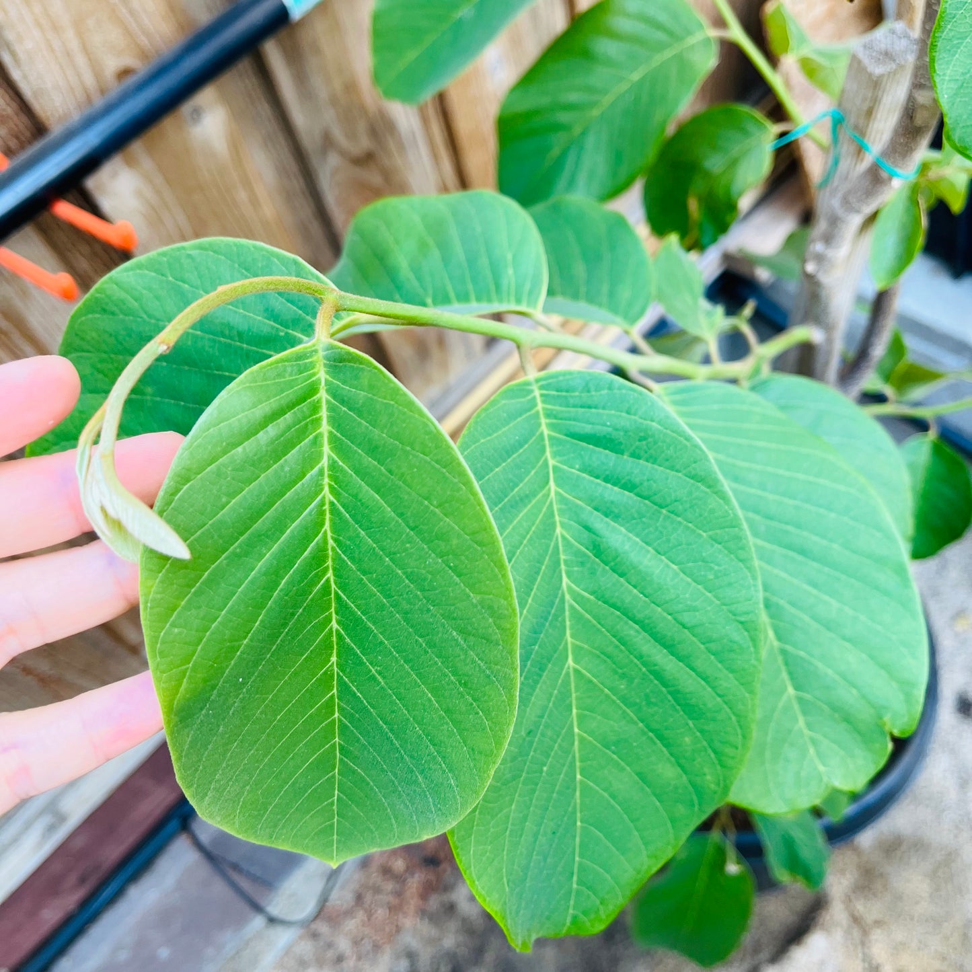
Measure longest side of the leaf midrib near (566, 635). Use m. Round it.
0.16 m
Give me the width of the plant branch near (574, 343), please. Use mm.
5 mm
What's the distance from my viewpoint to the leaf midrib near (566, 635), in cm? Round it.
31 cm
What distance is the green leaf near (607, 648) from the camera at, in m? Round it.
0.31 m
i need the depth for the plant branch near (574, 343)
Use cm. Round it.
33 cm
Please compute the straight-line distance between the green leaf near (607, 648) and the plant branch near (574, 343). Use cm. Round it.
10 cm
